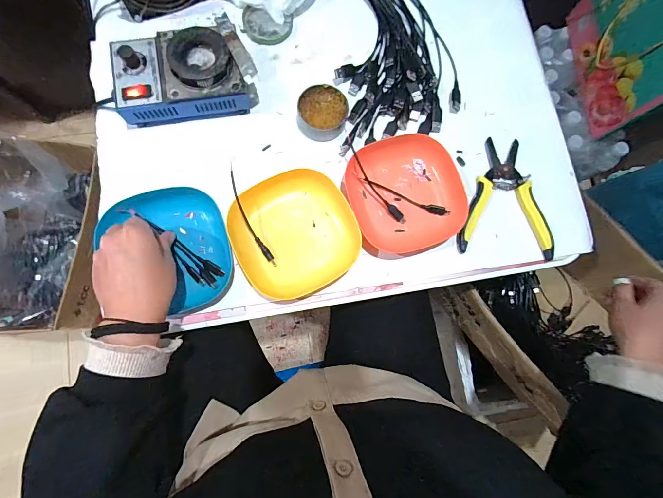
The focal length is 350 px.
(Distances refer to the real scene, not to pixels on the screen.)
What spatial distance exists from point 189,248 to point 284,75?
0.845 ft

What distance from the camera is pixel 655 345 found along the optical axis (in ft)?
1.240

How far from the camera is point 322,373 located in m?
0.374

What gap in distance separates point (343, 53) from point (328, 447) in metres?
0.463

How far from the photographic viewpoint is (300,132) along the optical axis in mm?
451

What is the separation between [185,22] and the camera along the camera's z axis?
0.467m

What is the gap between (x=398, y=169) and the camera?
1.466 ft

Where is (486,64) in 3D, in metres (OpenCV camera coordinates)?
(0.215, -0.256, 0.481)

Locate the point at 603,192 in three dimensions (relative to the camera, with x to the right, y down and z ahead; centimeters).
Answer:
(56.3, -11.7, 71.7)

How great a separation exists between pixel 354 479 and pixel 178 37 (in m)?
0.467

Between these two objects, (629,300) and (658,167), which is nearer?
(629,300)

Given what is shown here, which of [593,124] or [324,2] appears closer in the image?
[324,2]

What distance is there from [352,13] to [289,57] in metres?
0.113

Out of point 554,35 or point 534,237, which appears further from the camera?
point 554,35

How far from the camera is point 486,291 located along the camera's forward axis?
0.620m

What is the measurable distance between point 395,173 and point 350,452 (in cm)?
32.0

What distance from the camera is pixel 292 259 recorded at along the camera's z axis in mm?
419

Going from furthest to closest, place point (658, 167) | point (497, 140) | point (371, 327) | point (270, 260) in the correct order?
point (658, 167) → point (371, 327) → point (497, 140) → point (270, 260)

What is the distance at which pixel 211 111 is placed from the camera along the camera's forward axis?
426 mm

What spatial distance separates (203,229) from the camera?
1.358 feet

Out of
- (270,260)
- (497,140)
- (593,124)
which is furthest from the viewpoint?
(593,124)

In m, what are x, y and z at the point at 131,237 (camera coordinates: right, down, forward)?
(-0.190, -0.011, 0.328)

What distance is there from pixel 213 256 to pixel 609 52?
0.891m
